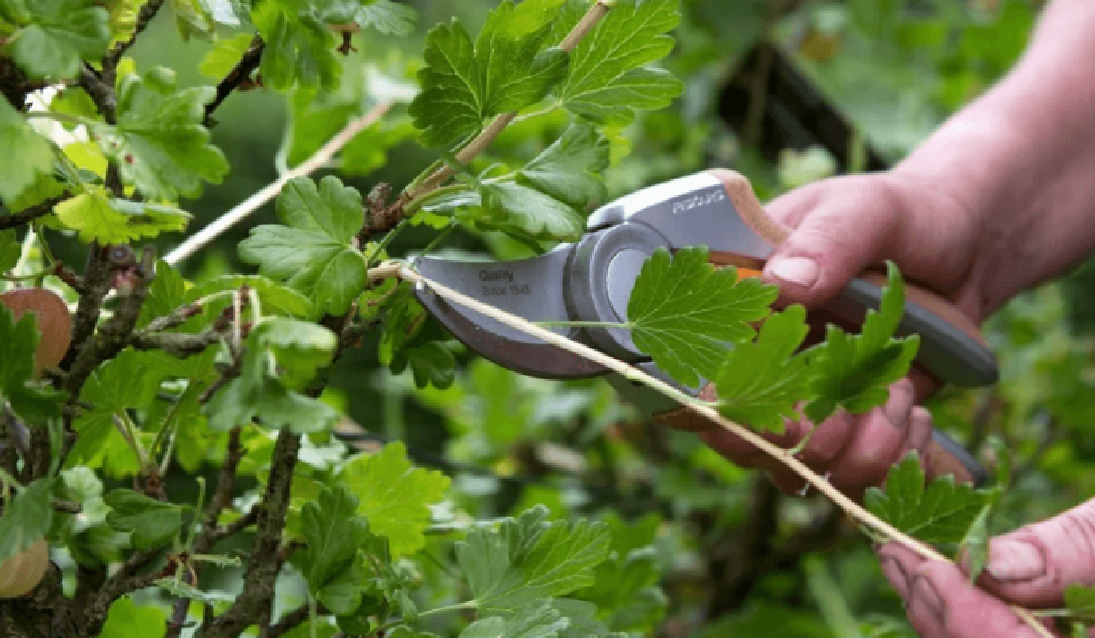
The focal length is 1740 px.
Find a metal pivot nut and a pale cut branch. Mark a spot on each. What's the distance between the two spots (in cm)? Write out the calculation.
Metal pivot nut: pixel (610, 281), depth ≈ 61.2 cm
Pale cut branch: pixel (275, 186), depth ≈ 66.4 cm
Gap in the image plane ≈ 13.2 cm
Depth gap = 66.4 - 61.2 = 5.2 cm
Distance = √(gap in the image plane² + depth gap²) = √(13.2² + 5.2²) = 14.2 cm
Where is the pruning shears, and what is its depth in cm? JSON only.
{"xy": [619, 265], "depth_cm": 61.7}
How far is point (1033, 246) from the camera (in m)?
0.926
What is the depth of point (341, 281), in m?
0.494
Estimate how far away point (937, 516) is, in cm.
54.9
